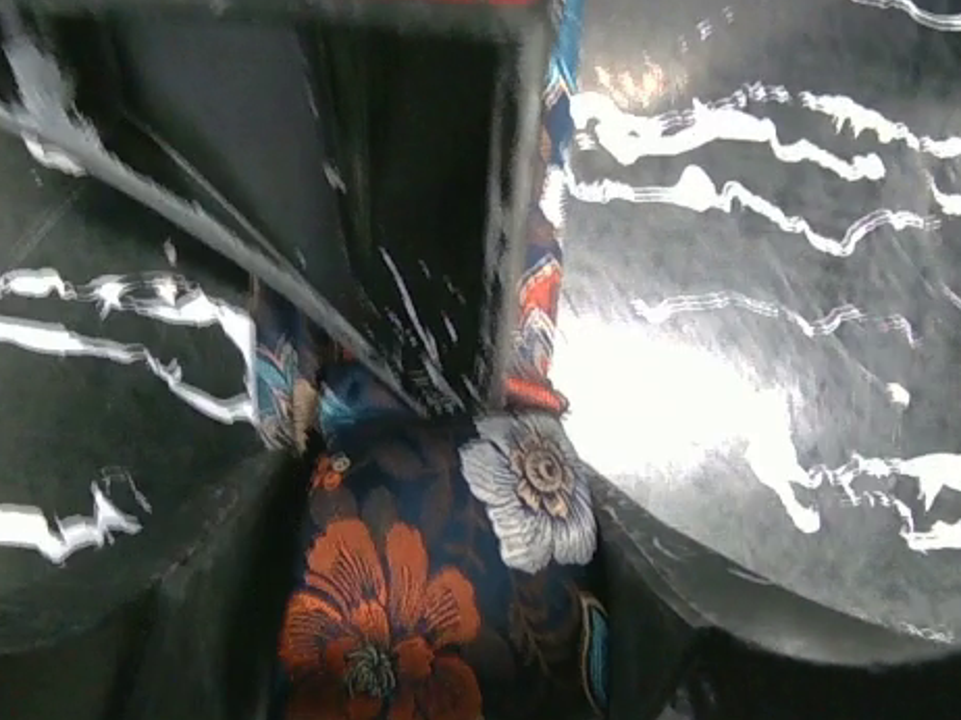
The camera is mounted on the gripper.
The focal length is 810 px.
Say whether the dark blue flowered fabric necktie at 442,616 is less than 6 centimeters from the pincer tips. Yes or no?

Yes

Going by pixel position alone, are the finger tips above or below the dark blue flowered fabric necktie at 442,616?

Above

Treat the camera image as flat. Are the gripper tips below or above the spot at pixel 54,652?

Above

